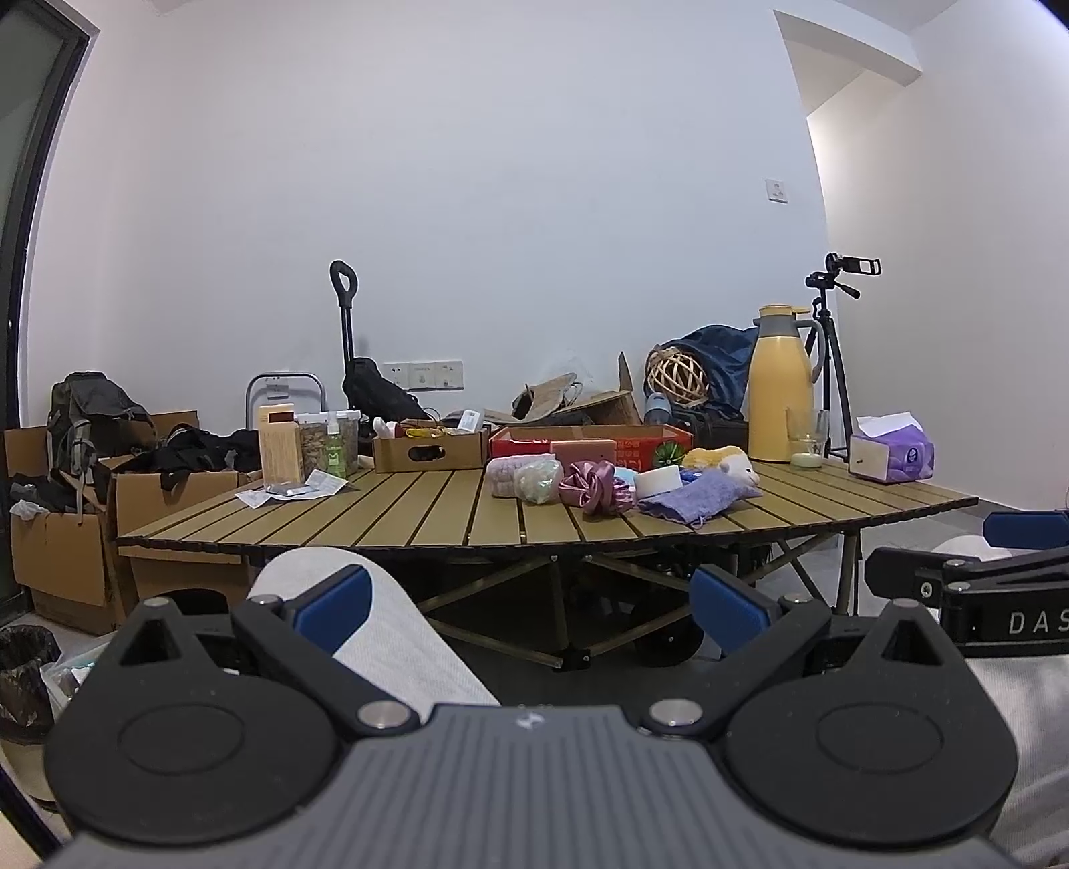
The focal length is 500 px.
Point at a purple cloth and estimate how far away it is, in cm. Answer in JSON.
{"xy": [703, 499], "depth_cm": 54.2}
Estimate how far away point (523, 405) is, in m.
1.328
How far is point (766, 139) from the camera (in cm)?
148.1
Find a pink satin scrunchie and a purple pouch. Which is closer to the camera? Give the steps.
Pink satin scrunchie: pixel (592, 486), depth ≈ 55.1 cm
Purple pouch: pixel (896, 456), depth ≈ 61.1 cm
Comparison: 55.1 < 61.1
Answer: pink satin scrunchie
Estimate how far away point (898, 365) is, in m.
2.128
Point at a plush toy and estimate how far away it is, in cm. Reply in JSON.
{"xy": [729, 460], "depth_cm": 65.8}
